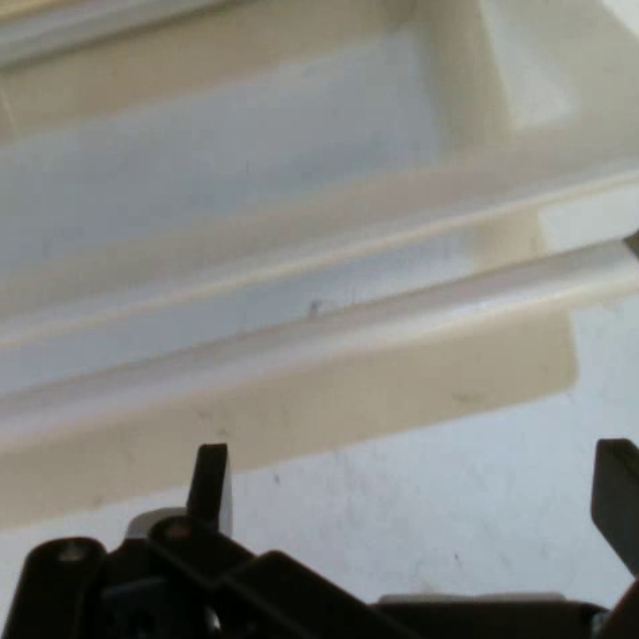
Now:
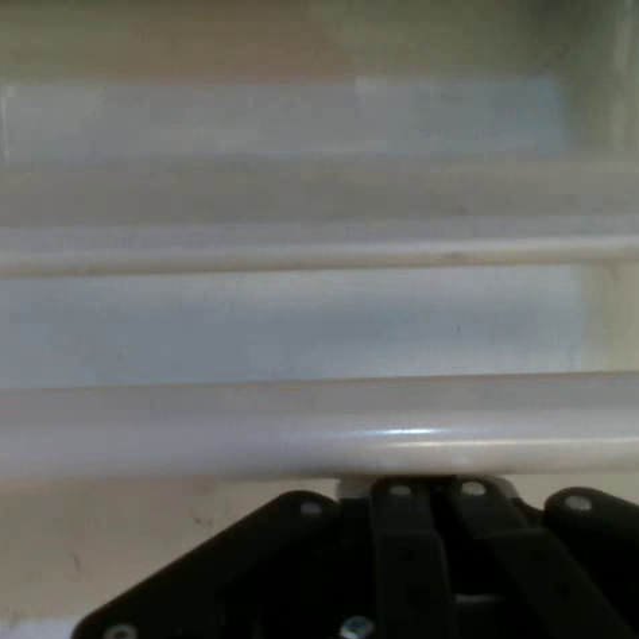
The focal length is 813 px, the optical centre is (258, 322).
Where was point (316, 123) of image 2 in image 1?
[232, 108]
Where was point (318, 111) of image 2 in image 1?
[232, 97]
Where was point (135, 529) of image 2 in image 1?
[162, 430]
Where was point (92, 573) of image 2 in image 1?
[141, 463]
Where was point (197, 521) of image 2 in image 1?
[202, 416]
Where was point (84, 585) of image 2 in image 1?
[137, 472]
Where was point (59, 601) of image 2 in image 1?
[124, 485]
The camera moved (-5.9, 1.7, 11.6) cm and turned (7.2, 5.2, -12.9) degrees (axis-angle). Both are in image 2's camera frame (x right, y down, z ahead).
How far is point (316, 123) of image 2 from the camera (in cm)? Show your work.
Match in image 1: (232, 108)
Lens distortion: small
With the camera's turn undone = (232, 108) rotated by (-7.2, -5.2, 12.9) degrees = (196, 204)
Shift in x = 196 − 316 = -120 px
Pixels from centre = 196 − 258 = -62 px
Depth = (focal length × move right − pixels from centre × move ahead) ÷ shift = (813 × (-5.9) − (-62) × 11.6) ÷ (-120) = (-4796.7 − (-719.2)) ÷ (-120) = -4077.5 ÷ (-120) = 34.0 cm
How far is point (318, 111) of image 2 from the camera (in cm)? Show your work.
Match in image 1: (232, 97)
Lens distortion: small
With the camera's turn undone = (232, 97) rotated by (-7.2, -5.2, 12.9) degrees = (199, 194)
Shift in x = 199 − 318 = -119 px
Pixels from centre = 199 − 258 = -59 px
Depth = (focal length × move right − pixels from centre × move ahead) ÷ shift = (813 × (-5.9) − (-59) × 11.6) ÷ (-119) = (-4796.7 − (-684.4)) ÷ (-119) = -4112.3 ÷ (-119) = 34.6 cm
